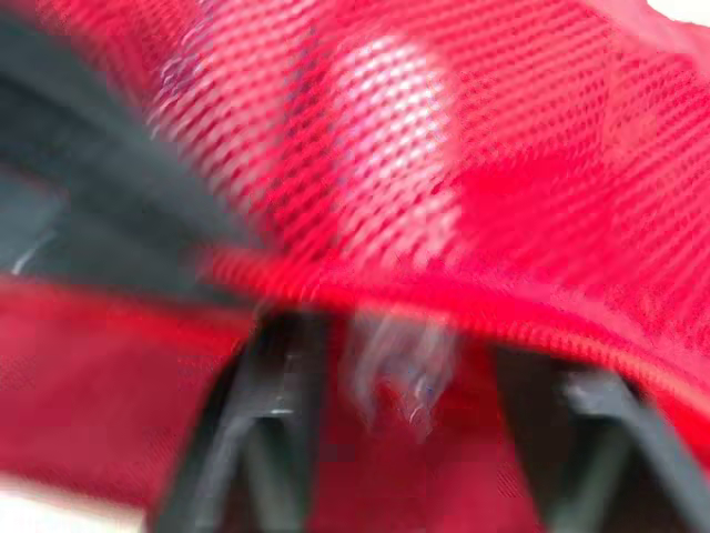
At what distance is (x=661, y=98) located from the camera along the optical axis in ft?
0.358

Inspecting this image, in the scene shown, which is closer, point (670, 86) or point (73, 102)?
point (73, 102)

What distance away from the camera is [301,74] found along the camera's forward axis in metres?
0.079

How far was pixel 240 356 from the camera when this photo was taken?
0.064m

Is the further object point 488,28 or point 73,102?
point 488,28

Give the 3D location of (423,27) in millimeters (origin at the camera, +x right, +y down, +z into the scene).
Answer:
(14, -51, 91)

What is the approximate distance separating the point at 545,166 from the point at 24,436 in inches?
4.66

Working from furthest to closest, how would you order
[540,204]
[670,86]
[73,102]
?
1. [670,86]
2. [540,204]
3. [73,102]

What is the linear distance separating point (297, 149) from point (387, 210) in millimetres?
18

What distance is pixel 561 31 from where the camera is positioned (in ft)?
0.344

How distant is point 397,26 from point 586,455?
3.36 inches

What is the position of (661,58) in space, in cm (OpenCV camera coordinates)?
(8.1, -5.6, 11.4)

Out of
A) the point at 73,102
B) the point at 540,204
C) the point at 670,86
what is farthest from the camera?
the point at 670,86

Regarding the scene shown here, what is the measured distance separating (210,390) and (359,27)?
7.4 centimetres

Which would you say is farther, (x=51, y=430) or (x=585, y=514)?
(x=51, y=430)

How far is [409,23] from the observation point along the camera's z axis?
0.090m

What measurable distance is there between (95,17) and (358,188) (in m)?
0.054

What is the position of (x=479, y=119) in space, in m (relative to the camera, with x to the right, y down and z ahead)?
(0.025, -0.030, 0.087)

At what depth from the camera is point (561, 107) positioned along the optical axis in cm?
9.7

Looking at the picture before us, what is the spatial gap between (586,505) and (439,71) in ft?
0.265

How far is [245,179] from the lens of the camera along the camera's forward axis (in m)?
0.065

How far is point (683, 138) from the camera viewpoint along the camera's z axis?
0.106 meters

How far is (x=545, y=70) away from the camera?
0.325 ft
